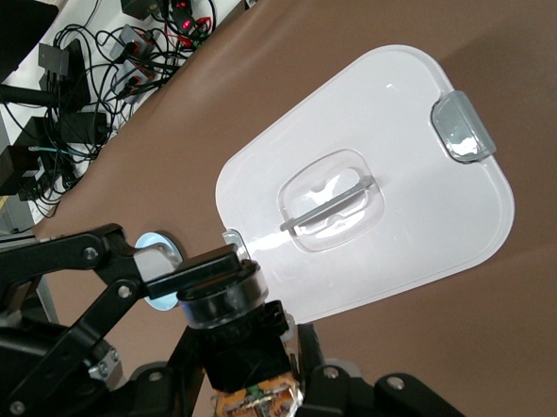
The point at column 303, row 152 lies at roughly 43 cm from the camera.
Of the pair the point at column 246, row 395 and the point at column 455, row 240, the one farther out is the point at column 455, row 240.
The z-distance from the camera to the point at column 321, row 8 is 56 cm.
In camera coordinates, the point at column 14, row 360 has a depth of 13 cm.
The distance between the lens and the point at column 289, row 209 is 45 cm.
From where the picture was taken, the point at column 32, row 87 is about 115 cm away.
